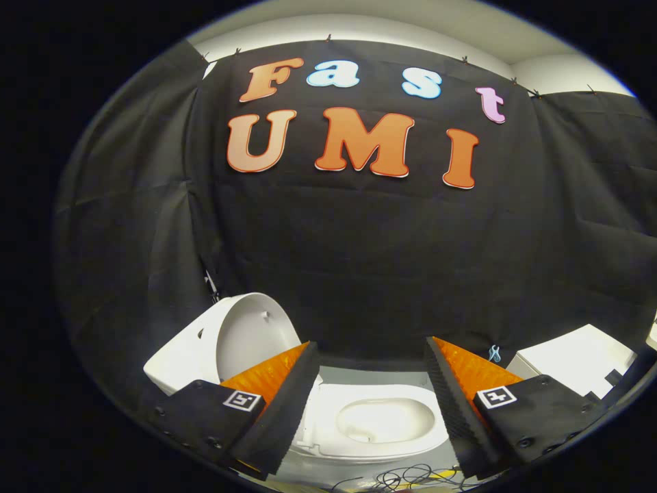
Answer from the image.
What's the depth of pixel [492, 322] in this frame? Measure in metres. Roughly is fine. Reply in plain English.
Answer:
Pixel [492, 322] is at a depth of 0.98m.
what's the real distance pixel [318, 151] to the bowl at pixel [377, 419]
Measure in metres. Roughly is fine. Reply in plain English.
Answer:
Pixel [318, 151] and the bowl at pixel [377, 419] sit about 1.17m from each other.
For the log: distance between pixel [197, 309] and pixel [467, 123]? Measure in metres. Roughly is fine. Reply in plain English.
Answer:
The direct distance between pixel [197, 309] and pixel [467, 123] works out to 1.69m.
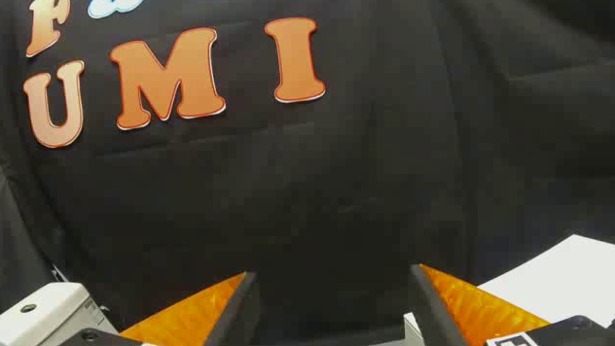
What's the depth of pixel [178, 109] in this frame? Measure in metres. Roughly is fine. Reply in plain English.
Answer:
Pixel [178, 109] is at a depth of 1.00m.
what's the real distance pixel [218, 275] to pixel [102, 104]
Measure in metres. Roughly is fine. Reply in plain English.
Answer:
Pixel [218, 275] and pixel [102, 104] sit about 0.83m from each other.
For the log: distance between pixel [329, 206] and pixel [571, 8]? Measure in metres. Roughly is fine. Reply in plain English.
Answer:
The direct distance between pixel [329, 206] and pixel [571, 8] works out to 1.17m.
